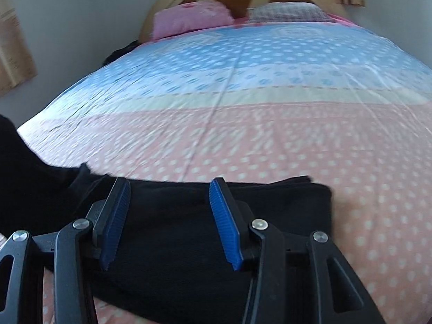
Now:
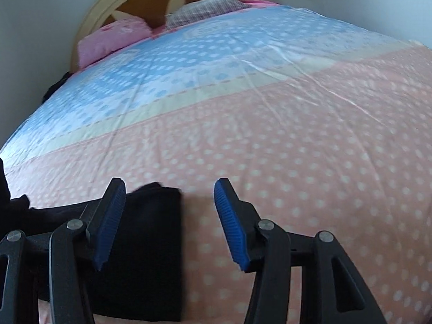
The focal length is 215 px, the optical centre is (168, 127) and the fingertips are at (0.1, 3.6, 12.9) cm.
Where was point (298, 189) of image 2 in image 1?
[416, 210]
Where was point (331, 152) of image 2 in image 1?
out of view
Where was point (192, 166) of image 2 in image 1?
[324, 167]
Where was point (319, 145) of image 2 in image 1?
[426, 174]
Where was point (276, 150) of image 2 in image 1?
[397, 170]
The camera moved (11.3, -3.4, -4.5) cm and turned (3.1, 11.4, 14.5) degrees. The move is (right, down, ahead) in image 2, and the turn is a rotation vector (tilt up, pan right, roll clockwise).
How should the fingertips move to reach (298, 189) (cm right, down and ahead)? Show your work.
Same point in image 1: (416, 210)
Lens distortion: too large to triangulate
Depth: about 17.3 cm
Right of the camera: about 12.6 cm
Down from the camera: about 6.0 cm
From the fingertips = (right, down, depth) - fingertips = (12.6, 6.0, 17.3) - (0.1, 3.6, 12.9) = (12.5, 2.4, 4.4) cm
If I closed now, would that point be between the fingertips? no
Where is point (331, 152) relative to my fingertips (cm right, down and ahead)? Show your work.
Same point in image 1: out of view, so can't triangulate
Depth: about 18.3 cm
Right of the camera: about 17.8 cm
Down from the camera: about 2.7 cm
From the fingertips = (right, down, depth) - fingertips = (17.8, 2.7, 18.3) - (0.1, 3.6, 12.9) = (17.7, -0.9, 5.4) cm
If I closed now, would that point be between the fingertips? no
